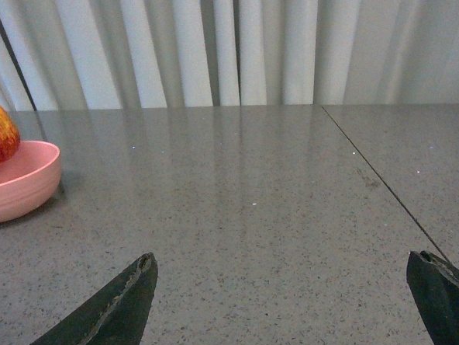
- lateral correction for the bowl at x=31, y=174: left
- lateral correction for the apple: left
- forward reach from the jaw tips to the bowl: 0.189 m
